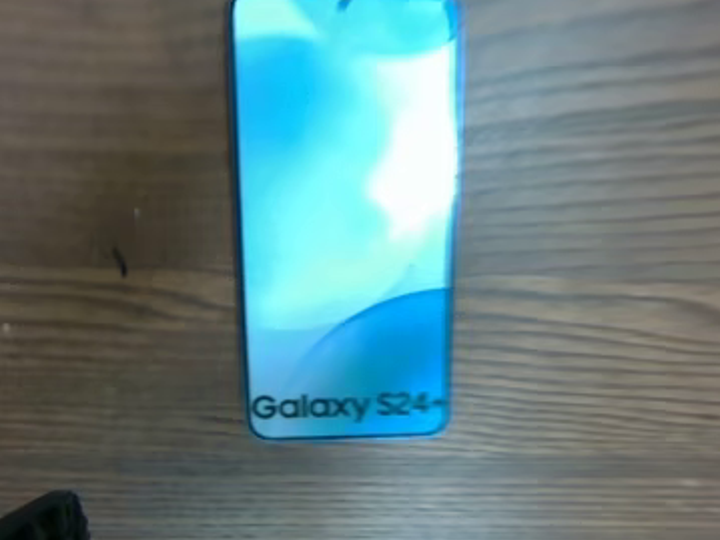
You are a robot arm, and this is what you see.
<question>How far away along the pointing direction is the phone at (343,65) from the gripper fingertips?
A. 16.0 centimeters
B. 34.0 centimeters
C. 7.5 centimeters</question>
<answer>A</answer>
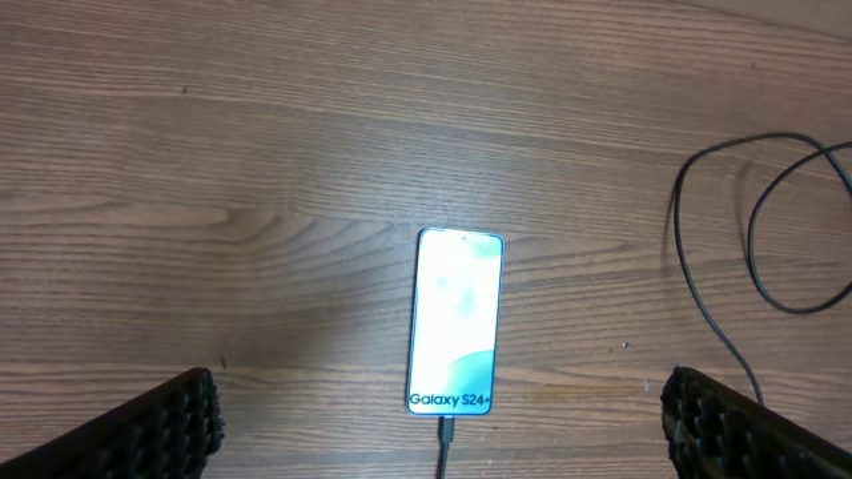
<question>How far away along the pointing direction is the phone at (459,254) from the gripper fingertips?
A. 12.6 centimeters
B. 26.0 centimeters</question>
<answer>B</answer>
